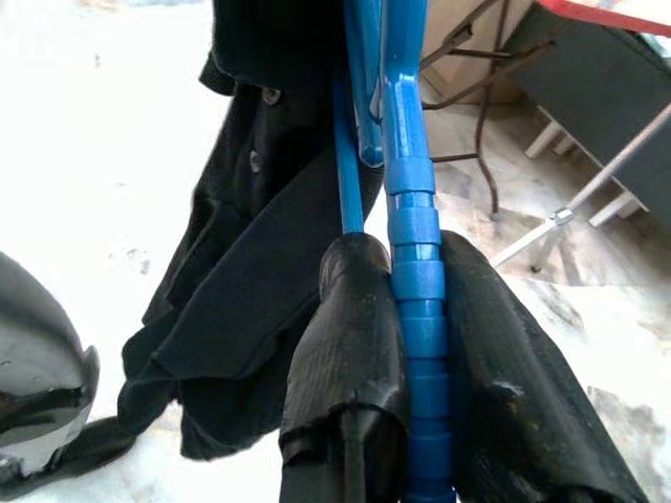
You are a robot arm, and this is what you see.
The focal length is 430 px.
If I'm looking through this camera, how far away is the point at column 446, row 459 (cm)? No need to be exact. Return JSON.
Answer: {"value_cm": 6}
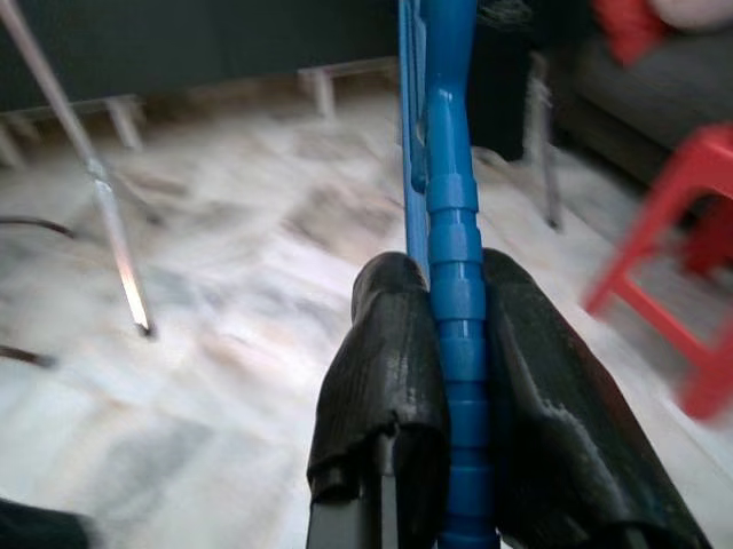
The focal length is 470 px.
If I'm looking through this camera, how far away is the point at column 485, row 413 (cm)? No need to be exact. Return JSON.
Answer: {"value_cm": 7}
